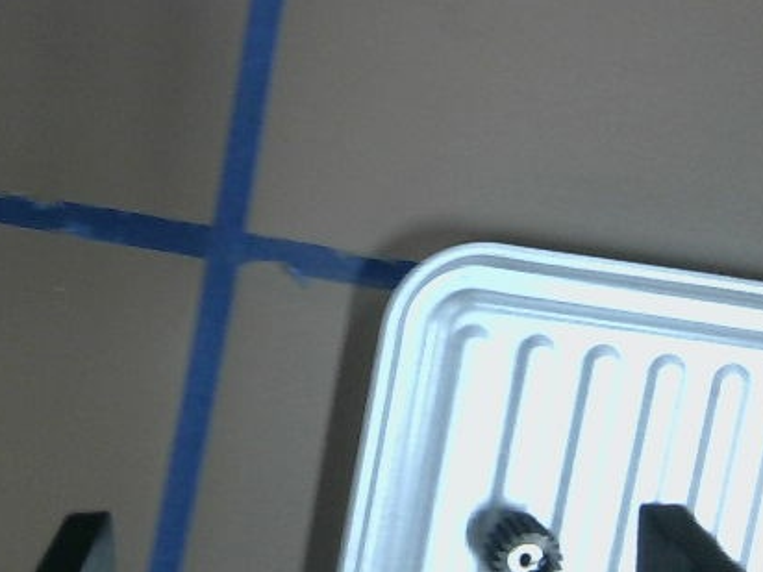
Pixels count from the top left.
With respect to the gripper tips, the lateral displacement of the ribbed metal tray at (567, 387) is 6.6 centimetres to the right.
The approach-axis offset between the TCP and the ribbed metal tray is 9.7 centimetres.
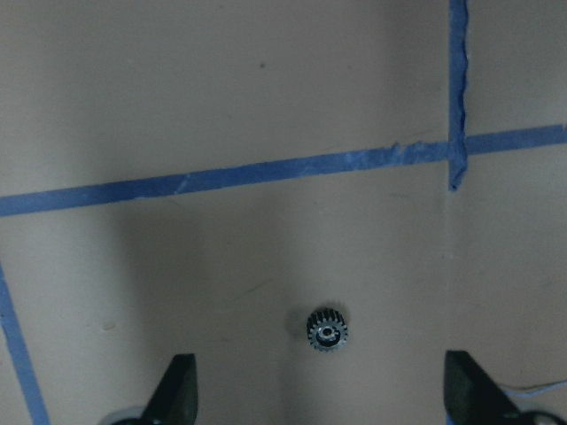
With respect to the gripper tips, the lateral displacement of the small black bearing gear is 1.0 centimetres to the right.
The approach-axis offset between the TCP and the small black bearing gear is 6.4 centimetres.
